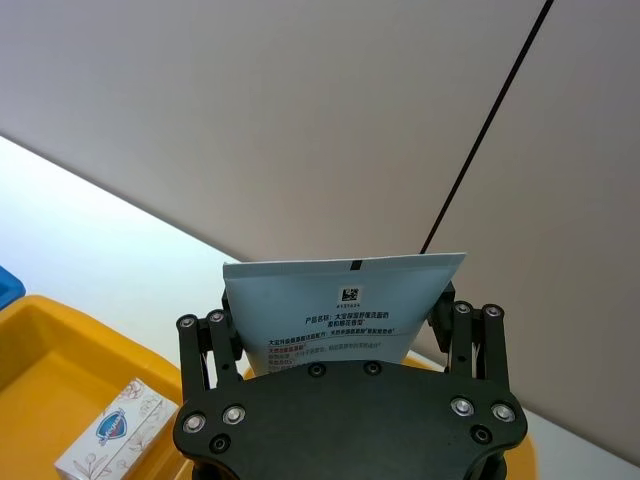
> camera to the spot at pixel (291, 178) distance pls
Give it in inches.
The depth is 15.2 in.
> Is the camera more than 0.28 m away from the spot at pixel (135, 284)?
Yes
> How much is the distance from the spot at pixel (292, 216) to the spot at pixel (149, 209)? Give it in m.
It comes to 0.231 m.
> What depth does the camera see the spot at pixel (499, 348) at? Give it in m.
The spot at pixel (499, 348) sits about 0.145 m away.
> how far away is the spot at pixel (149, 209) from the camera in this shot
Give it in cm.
52.7 cm from the camera.
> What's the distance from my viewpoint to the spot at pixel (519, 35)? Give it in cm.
Somewhere near 23.9 cm.
